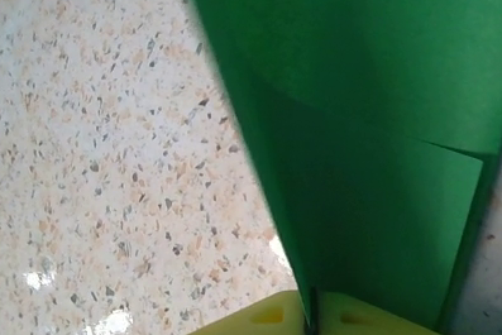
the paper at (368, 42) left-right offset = right 1.1 centimetres
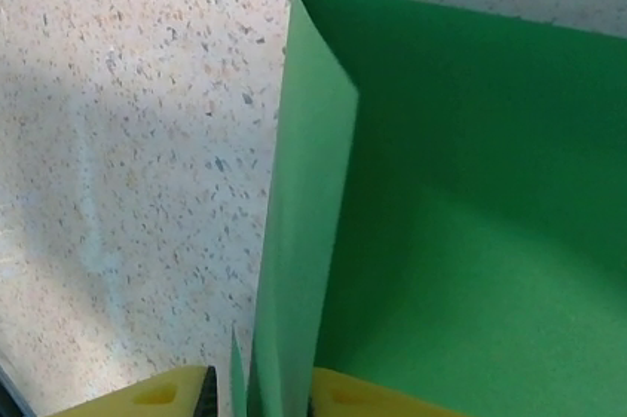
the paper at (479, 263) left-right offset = right 4.6 centimetres
